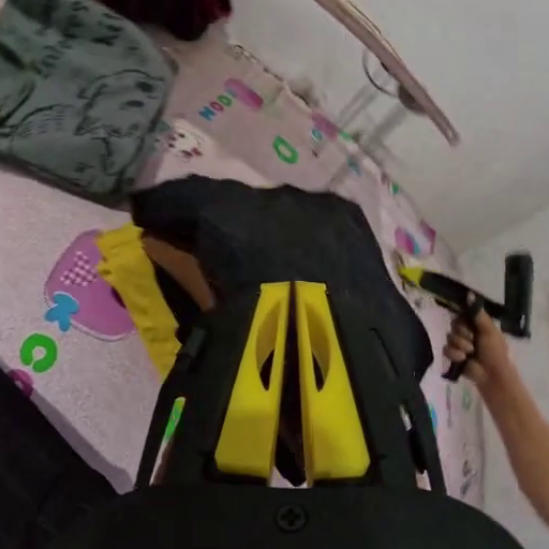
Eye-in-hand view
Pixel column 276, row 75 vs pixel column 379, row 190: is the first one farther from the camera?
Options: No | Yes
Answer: No
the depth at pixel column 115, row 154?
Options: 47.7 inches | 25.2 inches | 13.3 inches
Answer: 13.3 inches
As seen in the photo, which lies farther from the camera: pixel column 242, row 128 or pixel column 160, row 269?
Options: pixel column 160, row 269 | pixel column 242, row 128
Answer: pixel column 242, row 128
